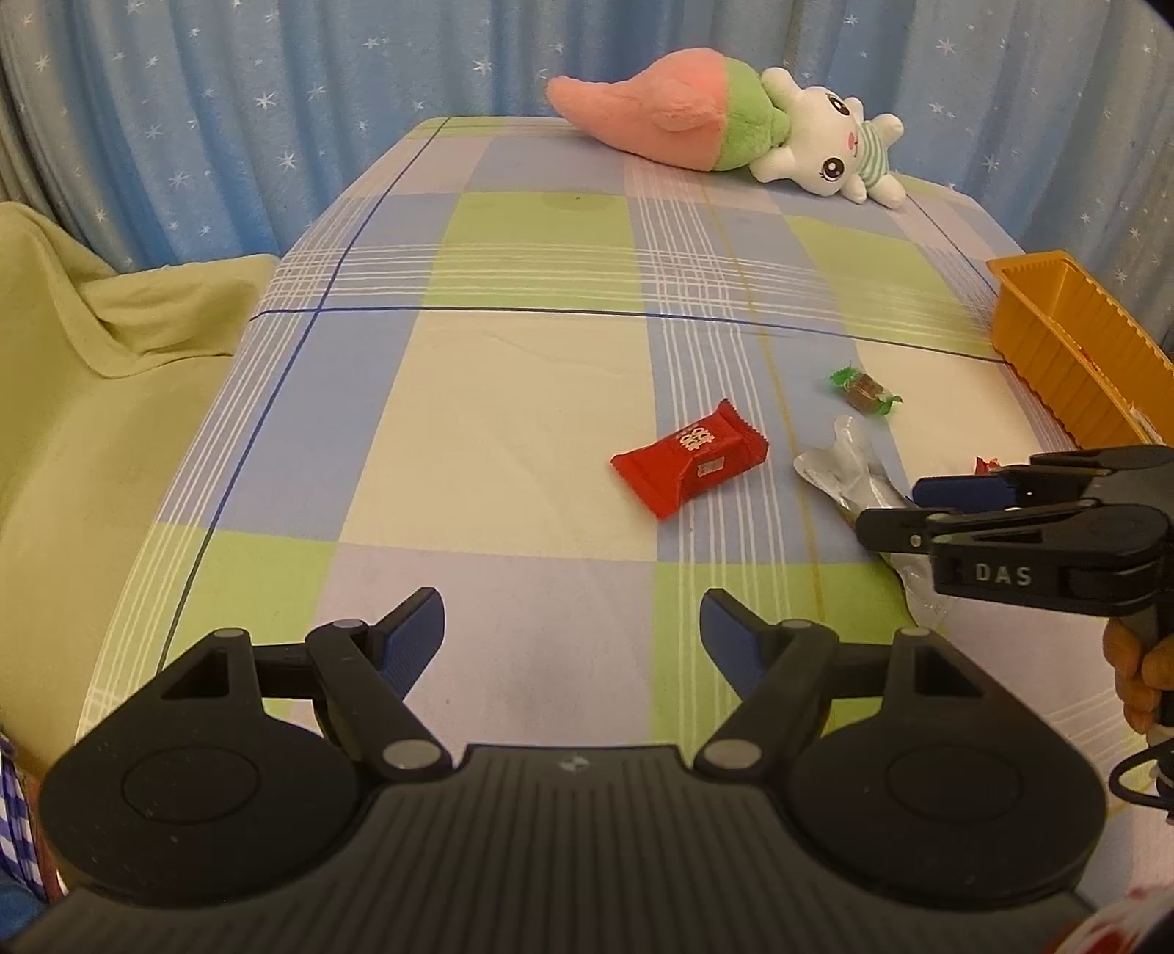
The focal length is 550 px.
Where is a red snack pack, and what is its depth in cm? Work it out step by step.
Pixel: (719, 445)
Endpoints: (677, 431), (710, 487)
Apparent span = √((710 - 677)² + (487 - 431)²) = 65 px
Real span ≈ 3.0 cm
Depth = focal length · real span / apparent span = 550 · 3.0 / 65 = 25.4 cm
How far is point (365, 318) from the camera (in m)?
0.336
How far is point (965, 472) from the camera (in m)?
0.272
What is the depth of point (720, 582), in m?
0.232
